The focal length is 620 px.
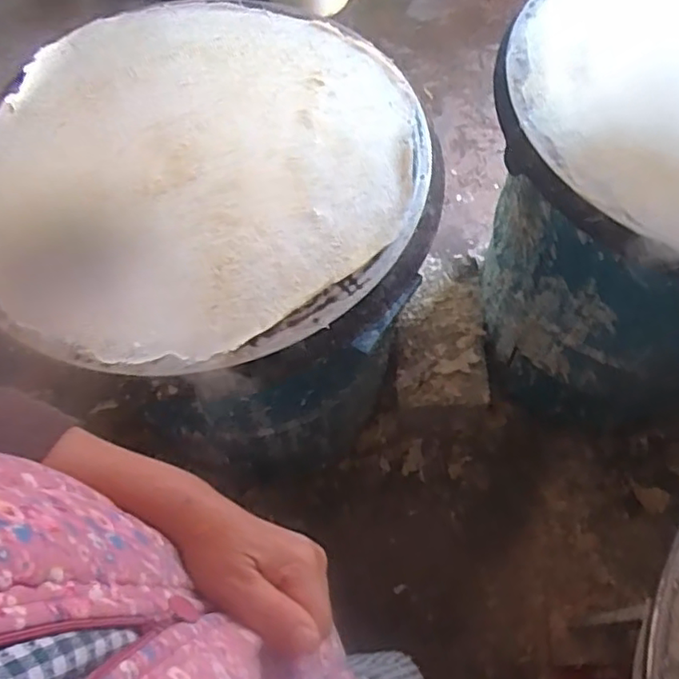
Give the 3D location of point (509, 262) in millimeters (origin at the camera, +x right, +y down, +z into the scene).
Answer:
(313, -139, 1137)

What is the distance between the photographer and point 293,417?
1.035m

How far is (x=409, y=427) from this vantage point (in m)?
1.426

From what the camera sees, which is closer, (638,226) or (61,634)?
(61,634)

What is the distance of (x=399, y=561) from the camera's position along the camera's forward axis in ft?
4.195

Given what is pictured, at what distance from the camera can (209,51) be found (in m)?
0.918

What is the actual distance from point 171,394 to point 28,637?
516 millimetres

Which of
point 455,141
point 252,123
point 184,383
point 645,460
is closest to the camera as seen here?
point 184,383

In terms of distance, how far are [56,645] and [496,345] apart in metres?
1.168

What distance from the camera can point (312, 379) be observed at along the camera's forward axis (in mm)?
950

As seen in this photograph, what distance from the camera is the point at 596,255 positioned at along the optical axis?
0.877m

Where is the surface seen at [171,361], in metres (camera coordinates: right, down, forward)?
(-0.187, 0.025, 0.703)

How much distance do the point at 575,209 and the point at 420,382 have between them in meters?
0.549

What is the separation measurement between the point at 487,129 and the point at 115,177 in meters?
1.303

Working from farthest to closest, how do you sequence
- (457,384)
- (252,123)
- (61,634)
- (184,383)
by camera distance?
(457,384) > (252,123) > (184,383) > (61,634)

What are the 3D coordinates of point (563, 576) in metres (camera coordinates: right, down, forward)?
(0.463, 0.489, 1.254)

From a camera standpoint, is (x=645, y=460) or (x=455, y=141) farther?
(x=455, y=141)

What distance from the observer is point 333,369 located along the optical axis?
0.964 m

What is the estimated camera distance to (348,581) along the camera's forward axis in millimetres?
1250

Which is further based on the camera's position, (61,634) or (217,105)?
(217,105)

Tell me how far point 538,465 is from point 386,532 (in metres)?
0.364

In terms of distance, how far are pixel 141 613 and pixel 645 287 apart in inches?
32.26

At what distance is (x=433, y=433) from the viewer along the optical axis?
4.668 ft
